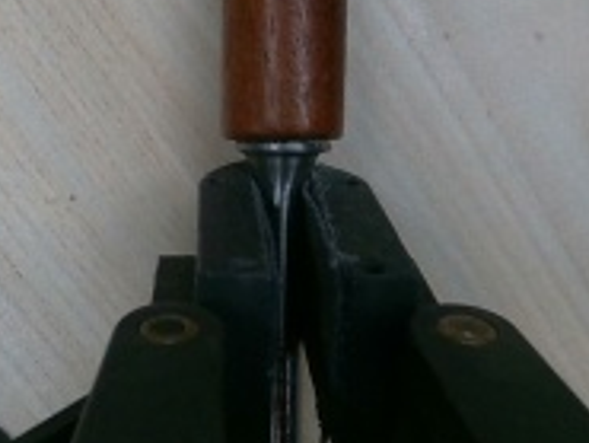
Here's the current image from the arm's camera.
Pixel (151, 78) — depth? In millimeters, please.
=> Approximately 108mm.
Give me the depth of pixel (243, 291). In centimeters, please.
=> Approximately 7.5cm.
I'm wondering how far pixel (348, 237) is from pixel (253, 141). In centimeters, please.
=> Approximately 1.8cm.
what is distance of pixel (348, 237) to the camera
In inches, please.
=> Approximately 3.2in.
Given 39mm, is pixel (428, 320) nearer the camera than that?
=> No.
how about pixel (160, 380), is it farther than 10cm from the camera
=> No.
